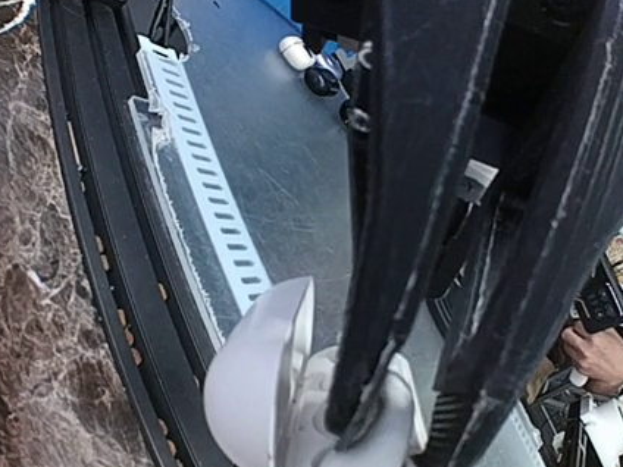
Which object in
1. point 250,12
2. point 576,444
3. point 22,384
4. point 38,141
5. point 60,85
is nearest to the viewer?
point 22,384

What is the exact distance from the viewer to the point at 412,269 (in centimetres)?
6.2

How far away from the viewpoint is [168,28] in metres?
0.37

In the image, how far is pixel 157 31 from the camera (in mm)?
360

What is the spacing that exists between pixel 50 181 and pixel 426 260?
20.2 cm

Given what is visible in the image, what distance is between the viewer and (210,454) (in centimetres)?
20.4

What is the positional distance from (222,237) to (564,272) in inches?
9.87

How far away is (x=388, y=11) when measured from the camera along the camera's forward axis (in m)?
0.06

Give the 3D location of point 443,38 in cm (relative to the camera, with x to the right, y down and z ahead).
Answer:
(1.7, -2.5, 6.0)

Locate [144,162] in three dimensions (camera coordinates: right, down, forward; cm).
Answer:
(-9.4, -3.9, 27.1)

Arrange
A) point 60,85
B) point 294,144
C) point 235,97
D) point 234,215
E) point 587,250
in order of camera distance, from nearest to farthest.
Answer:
point 587,250
point 60,85
point 234,215
point 235,97
point 294,144

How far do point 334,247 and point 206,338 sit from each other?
18.5 centimetres

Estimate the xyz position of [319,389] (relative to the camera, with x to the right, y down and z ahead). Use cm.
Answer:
(0.1, 2.7, 8.3)

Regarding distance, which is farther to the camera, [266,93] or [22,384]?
[266,93]

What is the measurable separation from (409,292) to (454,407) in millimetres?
17

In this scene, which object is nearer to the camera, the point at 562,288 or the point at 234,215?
the point at 562,288

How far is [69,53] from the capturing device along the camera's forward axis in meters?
0.26

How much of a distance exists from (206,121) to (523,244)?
12.47 inches

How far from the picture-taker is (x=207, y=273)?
265mm

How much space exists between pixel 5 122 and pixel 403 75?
21.2 cm

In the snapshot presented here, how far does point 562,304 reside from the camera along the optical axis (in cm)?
5.9

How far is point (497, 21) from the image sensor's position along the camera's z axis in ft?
0.20

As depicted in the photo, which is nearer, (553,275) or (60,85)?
(553,275)
